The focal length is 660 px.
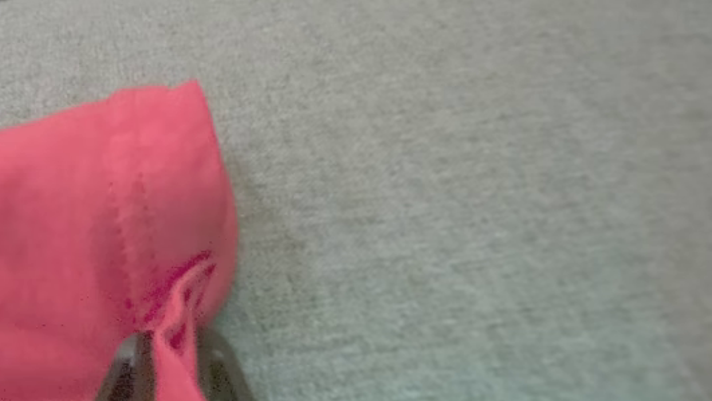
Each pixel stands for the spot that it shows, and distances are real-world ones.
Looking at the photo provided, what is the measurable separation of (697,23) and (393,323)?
4.53 inches

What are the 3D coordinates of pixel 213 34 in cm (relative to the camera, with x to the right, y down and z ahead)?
(-3.6, -4.3, 17.3)

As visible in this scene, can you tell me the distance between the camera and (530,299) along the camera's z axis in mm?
112

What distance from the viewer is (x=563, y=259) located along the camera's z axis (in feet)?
0.389

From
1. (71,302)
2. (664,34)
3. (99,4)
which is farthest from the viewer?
(99,4)

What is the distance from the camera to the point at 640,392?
10.2 cm

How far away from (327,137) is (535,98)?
1.70 inches

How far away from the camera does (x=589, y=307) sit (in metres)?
0.112

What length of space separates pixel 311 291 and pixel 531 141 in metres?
0.056

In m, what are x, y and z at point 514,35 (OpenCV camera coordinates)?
(0.034, -0.037, 0.173)

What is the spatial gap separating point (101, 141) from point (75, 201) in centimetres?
1.1

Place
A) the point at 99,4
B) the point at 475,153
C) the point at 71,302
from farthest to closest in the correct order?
the point at 99,4 > the point at 475,153 > the point at 71,302

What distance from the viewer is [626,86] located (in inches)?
6.18

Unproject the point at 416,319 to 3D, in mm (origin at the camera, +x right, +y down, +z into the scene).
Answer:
(9, 19, 107)

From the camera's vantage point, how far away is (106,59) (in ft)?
0.535

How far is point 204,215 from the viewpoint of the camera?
0.327 ft

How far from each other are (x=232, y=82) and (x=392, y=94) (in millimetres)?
35

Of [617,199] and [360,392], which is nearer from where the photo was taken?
[360,392]

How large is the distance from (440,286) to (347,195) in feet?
0.083

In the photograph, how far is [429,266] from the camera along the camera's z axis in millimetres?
115

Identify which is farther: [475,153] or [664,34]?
[664,34]

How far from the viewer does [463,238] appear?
12.1 cm
